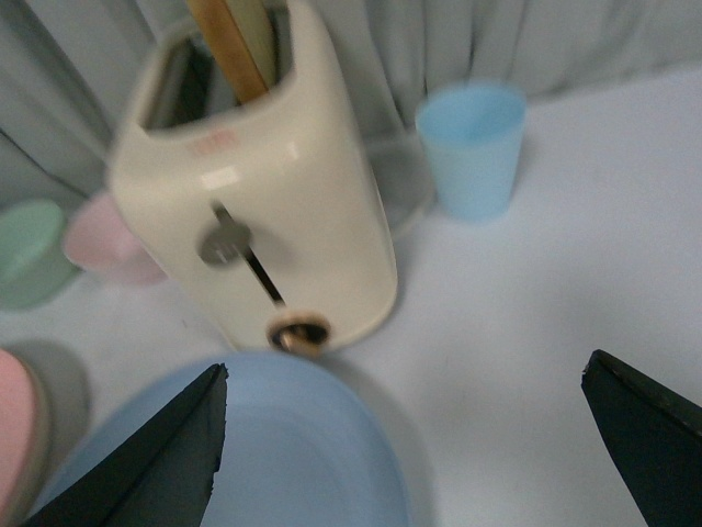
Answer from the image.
[INFO] distance the spot at (x=426, y=210) to the light blue plate @ (x=275, y=450): 219mm
[INFO] the spot at (x=556, y=271) camera range: 305mm
[INFO] 3D distance between the spot at (x=336, y=435) and the spot at (x=90, y=311): 270mm
[INFO] the spot at (x=637, y=40) depth estimate: 375mm
[INFO] the light blue plate @ (x=275, y=450) camera range: 264mm
[INFO] the spot at (x=336, y=435) vs the spot at (x=90, y=311) farther: the spot at (x=90, y=311)
[INFO] the spot at (x=456, y=116) depth (from camera): 337mm
